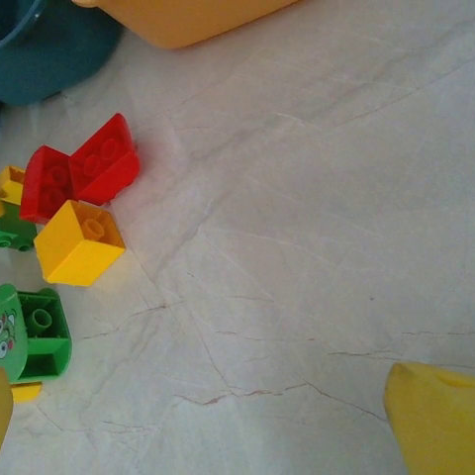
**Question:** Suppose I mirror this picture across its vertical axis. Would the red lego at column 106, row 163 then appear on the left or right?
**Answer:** right

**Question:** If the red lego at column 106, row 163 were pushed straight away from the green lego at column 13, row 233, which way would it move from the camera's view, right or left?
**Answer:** right

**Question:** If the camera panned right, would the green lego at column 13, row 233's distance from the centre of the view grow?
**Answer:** yes

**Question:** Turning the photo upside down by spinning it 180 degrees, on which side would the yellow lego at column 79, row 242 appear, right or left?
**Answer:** right

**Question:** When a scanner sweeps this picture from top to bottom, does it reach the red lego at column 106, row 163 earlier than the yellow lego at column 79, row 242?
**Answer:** yes

